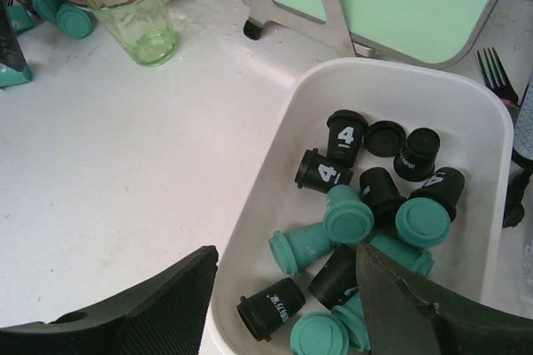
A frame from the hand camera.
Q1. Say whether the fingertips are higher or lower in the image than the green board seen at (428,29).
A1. lower

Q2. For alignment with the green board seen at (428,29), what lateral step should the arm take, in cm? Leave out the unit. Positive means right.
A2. 12

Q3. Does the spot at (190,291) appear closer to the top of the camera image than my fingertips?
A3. no

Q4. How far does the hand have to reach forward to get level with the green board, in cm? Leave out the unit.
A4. 20

